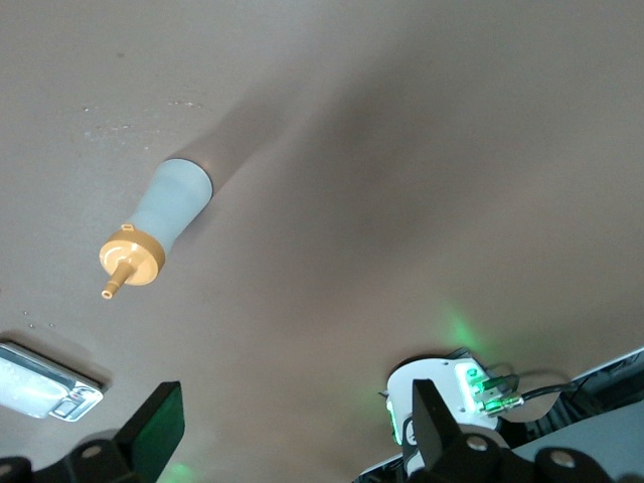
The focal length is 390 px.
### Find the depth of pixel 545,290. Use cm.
56cm

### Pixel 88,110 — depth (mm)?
431mm

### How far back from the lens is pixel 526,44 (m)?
0.38m

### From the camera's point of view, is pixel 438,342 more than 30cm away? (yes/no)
yes

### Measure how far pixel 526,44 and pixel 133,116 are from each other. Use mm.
418mm

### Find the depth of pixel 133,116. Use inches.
17in

